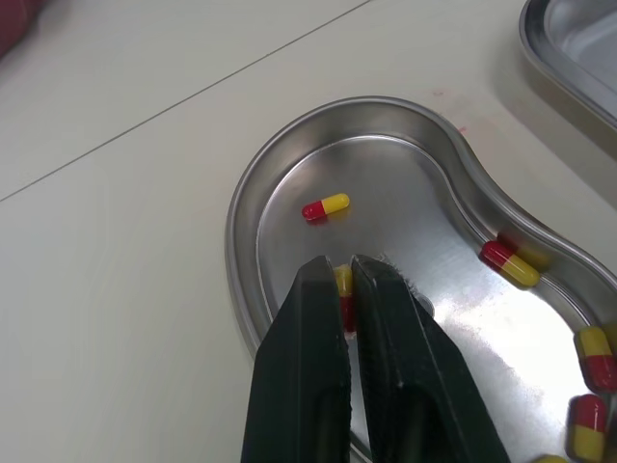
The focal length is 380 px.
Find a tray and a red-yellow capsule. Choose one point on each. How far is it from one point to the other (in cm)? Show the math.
Tray: at (422, 212), depth ~ 16.4 cm
Red-yellow capsule: at (599, 364), depth ~ 12.0 cm
Gap in the image plane ~ 6.7 cm
Depth gap = 16.4 - 12.0 = 4.4 cm
Distance = sqrt(gap in the image plane**2 + depth gap**2) = sqrt(6.7**2 + 4.4**2) = 8.0 cm
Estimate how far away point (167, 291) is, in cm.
18.7
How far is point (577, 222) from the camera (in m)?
0.153
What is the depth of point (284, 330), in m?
0.071
